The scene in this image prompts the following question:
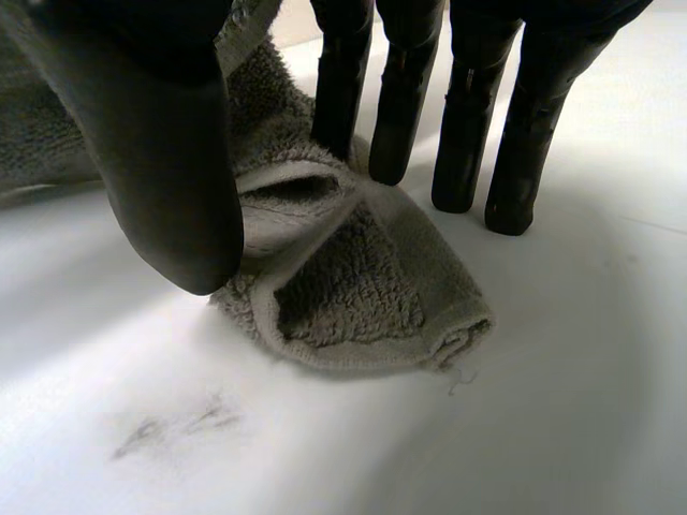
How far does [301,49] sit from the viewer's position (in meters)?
0.654
